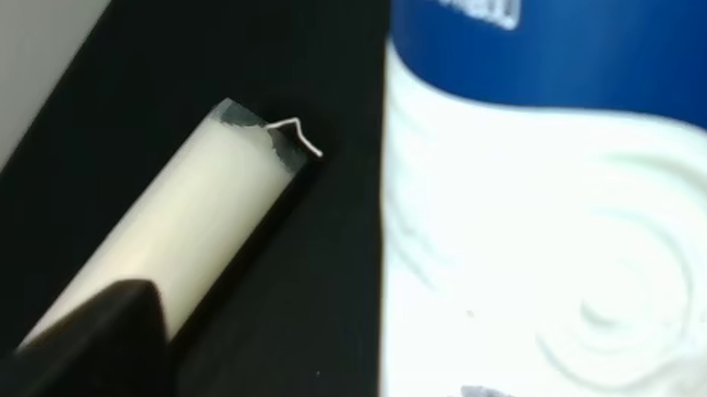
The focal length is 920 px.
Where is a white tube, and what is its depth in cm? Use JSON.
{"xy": [183, 212], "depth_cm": 39.0}
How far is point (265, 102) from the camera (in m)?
0.45
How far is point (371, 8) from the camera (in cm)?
46.3
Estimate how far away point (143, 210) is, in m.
0.39
